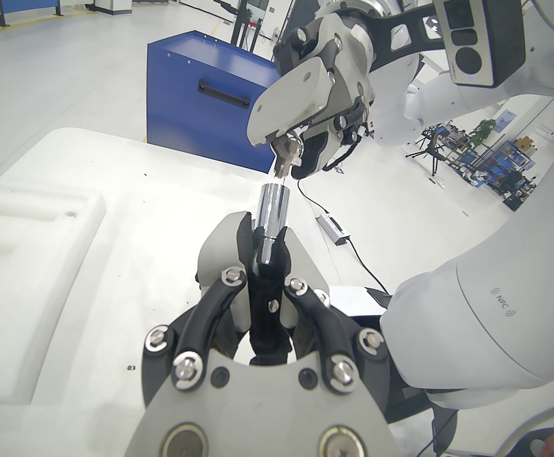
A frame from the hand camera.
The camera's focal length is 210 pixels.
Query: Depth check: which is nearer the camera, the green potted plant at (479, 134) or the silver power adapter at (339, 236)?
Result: silver power adapter
